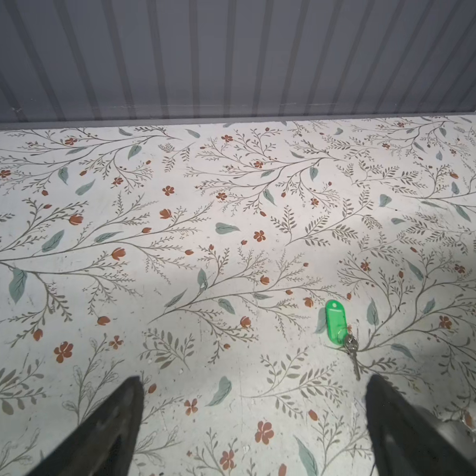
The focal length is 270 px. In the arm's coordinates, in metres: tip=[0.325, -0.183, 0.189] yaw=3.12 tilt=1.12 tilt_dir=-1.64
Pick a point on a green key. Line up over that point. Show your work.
Green key: at (336, 323)
Spot straight below the gripper: (225, 432)
Offset right in the picture ≈ 0.117 m
Offset up in the picture ≈ 0.094 m
Picture right, in the arm's axes = (cos(yaw), sin(yaw)) = (cos(3.12), sin(3.12)) = (-1.000, 0.022)
Picture up, in the arm's axes = (-sin(yaw), cos(yaw)) = (-0.022, -1.000)
Move = offset right × picture right + offset up × picture up = 0.117 × (-1.000, 0.022) + 0.094 × (-0.022, -1.000) = (-0.119, -0.091) m
Goal = tip + move = (0.325, -0.183) + (-0.119, -0.091) = (0.206, -0.274) m
Distance to move = √((-0.119)² + (-0.091)²) = 0.150 m
Lined up before moving (within 0.02 m)? 0.150 ≥ 0.02, so no
